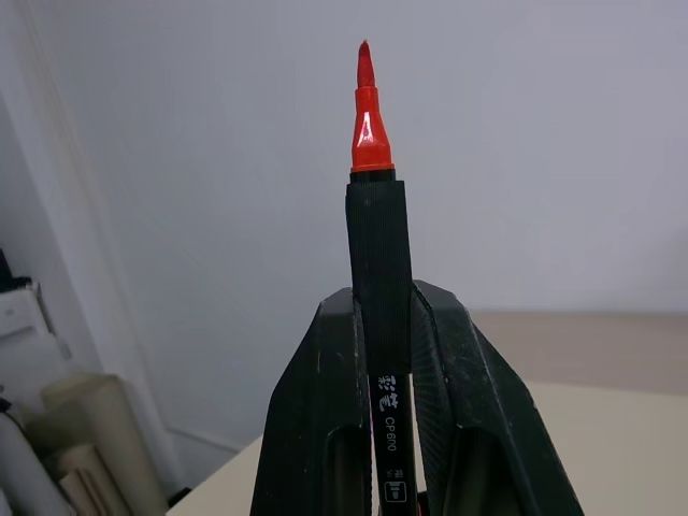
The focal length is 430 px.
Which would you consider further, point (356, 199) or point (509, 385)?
point (356, 199)

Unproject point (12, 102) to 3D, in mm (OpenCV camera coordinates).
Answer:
(-789, -375, 977)

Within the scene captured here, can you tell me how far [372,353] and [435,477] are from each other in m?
0.030

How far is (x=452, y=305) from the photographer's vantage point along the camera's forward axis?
0.272 ft

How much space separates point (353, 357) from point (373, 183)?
0.040m

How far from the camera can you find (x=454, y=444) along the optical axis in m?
0.061

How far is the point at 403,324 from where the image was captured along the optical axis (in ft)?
0.303

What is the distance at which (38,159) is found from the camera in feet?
3.362

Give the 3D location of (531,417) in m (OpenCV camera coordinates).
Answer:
(0.027, 0.023, 0.061)

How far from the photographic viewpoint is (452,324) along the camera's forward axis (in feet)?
0.251

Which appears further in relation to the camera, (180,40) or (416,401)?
(180,40)

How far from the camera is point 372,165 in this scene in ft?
0.309

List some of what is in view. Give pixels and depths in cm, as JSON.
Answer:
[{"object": "red-tipped marker", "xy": [378, 268], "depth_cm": 9.2}]

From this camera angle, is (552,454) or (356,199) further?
(356,199)

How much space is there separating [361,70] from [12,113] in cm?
121.7

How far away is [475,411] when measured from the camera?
6.1 cm

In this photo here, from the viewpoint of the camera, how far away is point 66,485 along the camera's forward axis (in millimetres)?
979
